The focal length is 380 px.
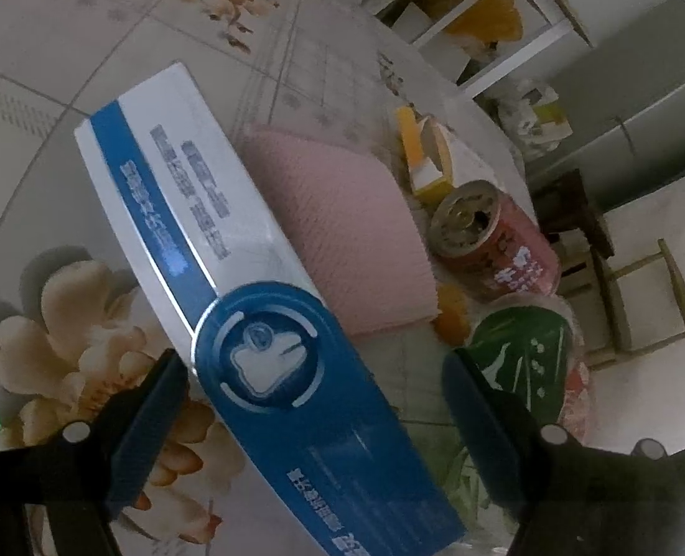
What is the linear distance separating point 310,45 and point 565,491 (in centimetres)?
32.3

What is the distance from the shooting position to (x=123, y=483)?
64 mm

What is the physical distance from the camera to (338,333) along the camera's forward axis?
0.114 metres

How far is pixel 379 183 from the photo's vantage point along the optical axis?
0.205 metres

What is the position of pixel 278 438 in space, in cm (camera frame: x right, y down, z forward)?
(-1.9, 5.0, 11.1)

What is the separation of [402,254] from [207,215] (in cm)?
11.7

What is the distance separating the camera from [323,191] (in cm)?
18.0

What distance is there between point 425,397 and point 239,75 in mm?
220

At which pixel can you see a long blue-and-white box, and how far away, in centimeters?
(249, 301), 10.7 centimeters

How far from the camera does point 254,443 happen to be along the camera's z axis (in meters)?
0.110

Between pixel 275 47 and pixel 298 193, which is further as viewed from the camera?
pixel 275 47

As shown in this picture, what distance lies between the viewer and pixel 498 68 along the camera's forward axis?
2.221ft

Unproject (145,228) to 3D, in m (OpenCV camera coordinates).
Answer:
(-0.058, -0.014, 0.102)

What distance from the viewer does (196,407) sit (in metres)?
0.127

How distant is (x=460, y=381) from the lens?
104mm

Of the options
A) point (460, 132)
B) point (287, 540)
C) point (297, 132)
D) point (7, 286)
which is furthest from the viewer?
point (460, 132)

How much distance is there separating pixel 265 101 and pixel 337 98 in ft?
0.243

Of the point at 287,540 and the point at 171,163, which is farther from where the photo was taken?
the point at 287,540
